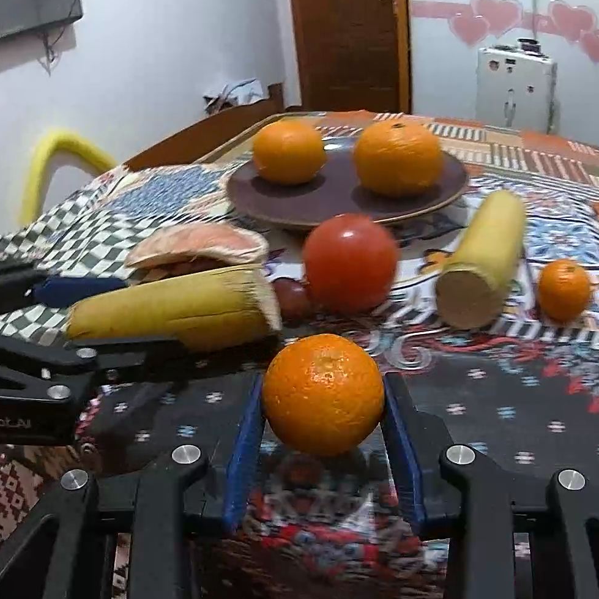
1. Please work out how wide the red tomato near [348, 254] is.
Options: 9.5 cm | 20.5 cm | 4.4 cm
4.4 cm
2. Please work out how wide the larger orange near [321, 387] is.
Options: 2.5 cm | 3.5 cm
3.5 cm
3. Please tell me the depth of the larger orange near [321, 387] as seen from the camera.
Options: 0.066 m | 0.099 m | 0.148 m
0.099 m
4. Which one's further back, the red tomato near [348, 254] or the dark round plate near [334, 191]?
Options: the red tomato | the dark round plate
the dark round plate
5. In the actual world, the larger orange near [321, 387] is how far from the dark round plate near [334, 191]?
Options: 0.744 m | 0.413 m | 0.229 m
0.229 m
